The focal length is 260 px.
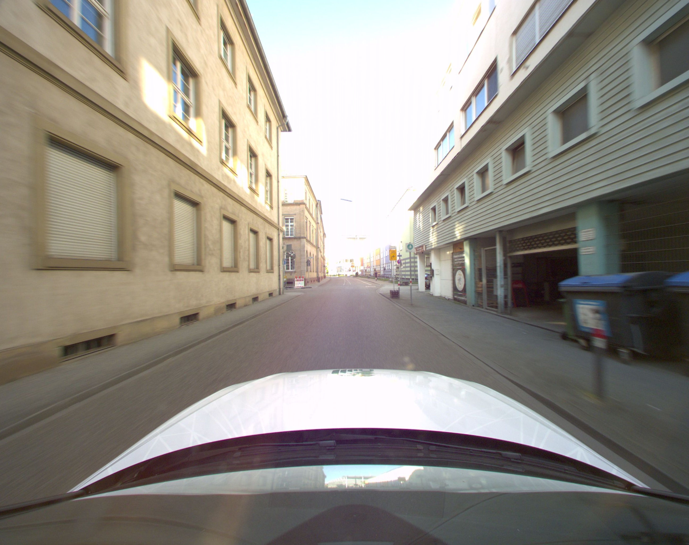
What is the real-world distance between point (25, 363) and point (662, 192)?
11158 mm

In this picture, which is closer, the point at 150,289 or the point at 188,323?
the point at 150,289

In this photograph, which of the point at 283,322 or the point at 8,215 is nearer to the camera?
the point at 8,215

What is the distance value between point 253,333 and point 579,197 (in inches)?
346

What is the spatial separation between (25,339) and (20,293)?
2.23 feet

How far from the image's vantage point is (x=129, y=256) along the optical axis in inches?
223

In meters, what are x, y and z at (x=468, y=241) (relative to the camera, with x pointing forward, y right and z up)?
(11.59, 5.34, 1.29)

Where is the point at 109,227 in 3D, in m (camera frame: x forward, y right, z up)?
(5.43, -5.06, 0.91)

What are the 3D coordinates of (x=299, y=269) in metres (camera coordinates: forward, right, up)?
(32.05, -6.14, 0.15)

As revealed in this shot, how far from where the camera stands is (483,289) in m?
10.9

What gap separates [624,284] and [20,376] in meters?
9.39

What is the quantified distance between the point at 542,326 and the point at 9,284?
1136 cm

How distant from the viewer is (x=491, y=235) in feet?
33.7

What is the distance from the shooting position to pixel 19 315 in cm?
382

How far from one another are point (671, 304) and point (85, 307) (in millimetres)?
9461

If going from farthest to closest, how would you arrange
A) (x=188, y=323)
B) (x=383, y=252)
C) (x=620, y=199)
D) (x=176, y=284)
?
(x=383, y=252) → (x=188, y=323) → (x=176, y=284) → (x=620, y=199)

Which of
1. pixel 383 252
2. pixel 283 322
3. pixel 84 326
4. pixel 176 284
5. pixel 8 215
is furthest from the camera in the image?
pixel 383 252

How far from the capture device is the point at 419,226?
18765 mm

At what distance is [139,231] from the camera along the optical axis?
5.96 meters

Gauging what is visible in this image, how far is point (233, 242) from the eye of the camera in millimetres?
11402

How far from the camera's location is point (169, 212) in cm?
694

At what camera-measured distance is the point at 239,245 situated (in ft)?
37.8

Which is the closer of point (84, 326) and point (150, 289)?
point (84, 326)
